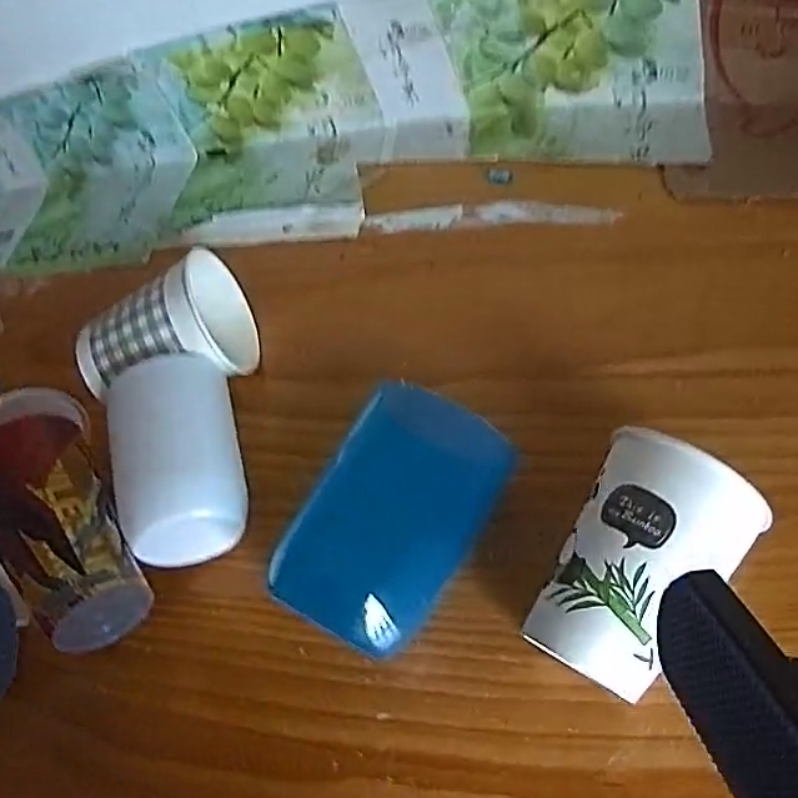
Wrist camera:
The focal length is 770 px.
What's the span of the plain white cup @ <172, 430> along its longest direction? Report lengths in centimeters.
10.2
